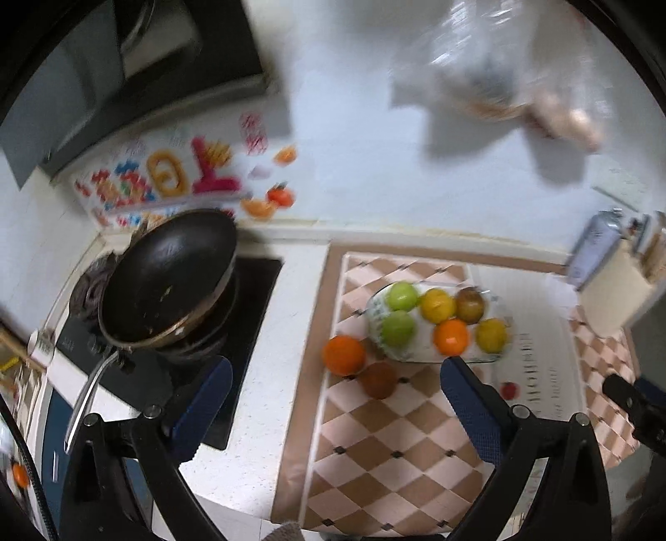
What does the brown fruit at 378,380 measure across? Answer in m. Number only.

0.054

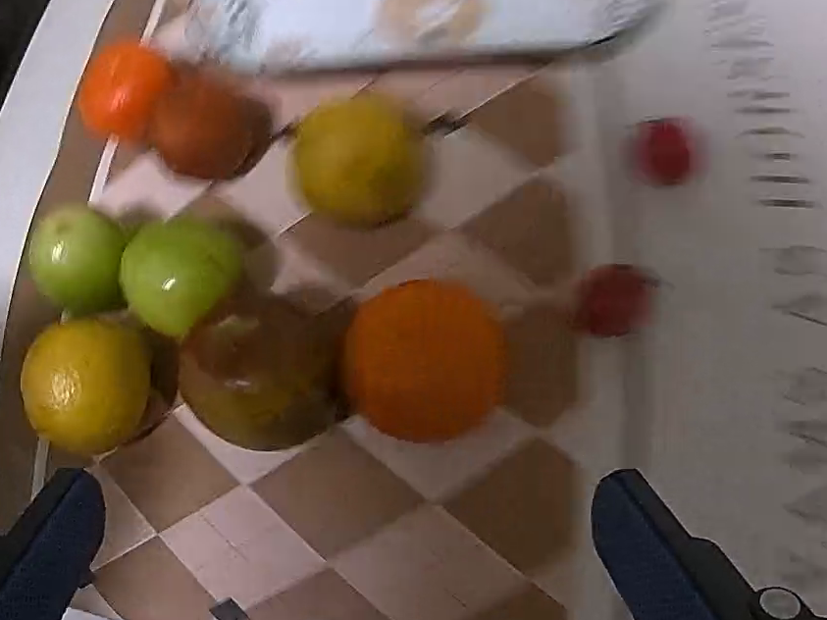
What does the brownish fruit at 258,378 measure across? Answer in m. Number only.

0.059

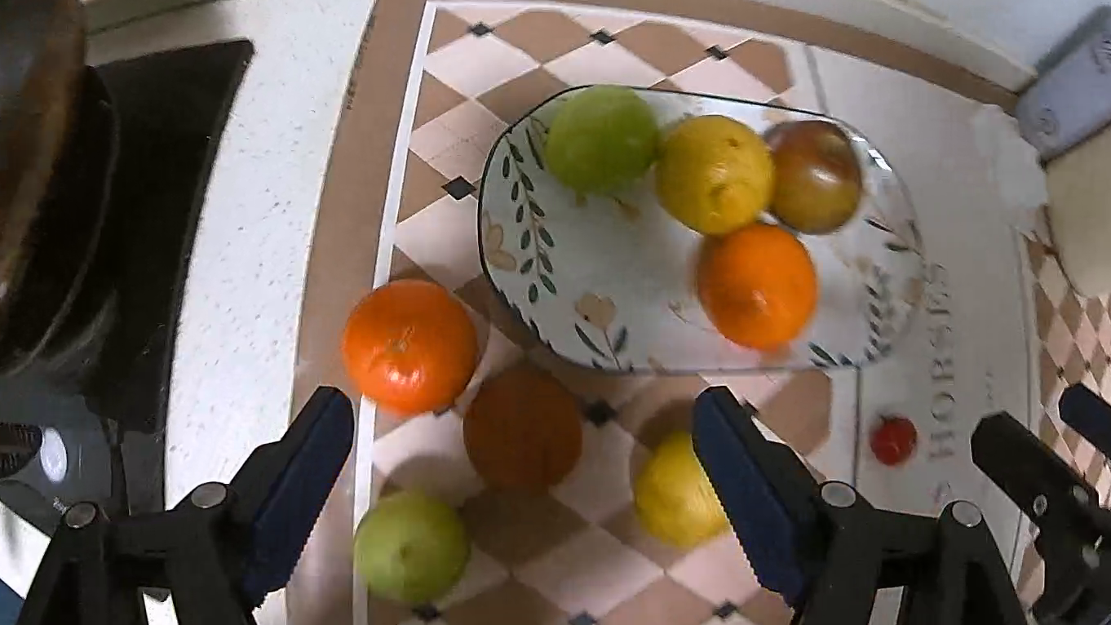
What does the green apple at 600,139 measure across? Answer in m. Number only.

0.056

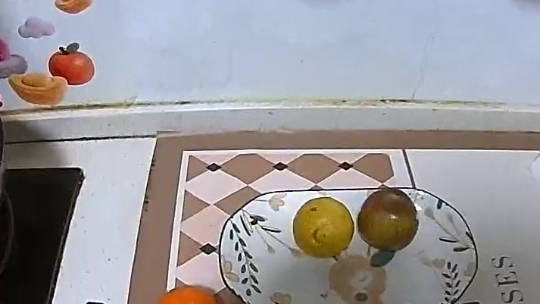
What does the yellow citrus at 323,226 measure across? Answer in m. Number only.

0.062

